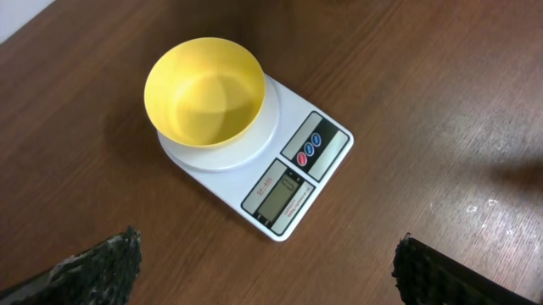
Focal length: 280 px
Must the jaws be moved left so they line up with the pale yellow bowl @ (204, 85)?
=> Yes.
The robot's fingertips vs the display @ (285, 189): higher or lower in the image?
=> The robot's fingertips are lower in the image.
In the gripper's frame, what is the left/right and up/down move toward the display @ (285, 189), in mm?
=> The sideways and vertical offset from the gripper's axis to the display @ (285, 189) is 15 mm to the right and 100 mm down.
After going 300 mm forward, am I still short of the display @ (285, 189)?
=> No.
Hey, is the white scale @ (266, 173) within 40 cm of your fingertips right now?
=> Yes.
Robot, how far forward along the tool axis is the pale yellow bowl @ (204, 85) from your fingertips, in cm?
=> Counting only the direction the gripper points, the pale yellow bowl @ (204, 85) is ahead of the jaw tips by 25.0 cm.
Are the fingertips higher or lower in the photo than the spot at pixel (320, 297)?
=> The fingertips are higher in the photo.
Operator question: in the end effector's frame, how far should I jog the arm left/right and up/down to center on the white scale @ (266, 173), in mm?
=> To line the gripper up with the white scale @ (266, 173) in its own frame, it should move 6 mm to the left and 84 mm down.
